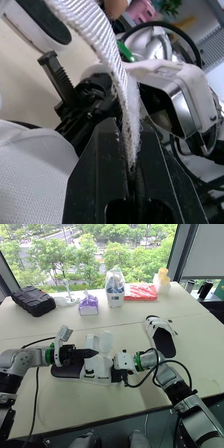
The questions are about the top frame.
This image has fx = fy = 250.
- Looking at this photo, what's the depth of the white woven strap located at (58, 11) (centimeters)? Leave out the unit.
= 5.9
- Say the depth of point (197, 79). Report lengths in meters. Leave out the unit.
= 0.149
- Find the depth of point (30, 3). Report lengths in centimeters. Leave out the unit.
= 31.1
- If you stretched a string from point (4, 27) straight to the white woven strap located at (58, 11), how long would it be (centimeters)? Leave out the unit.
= 26.6
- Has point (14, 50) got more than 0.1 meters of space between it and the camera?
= yep
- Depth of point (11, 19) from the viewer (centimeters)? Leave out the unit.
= 29.7
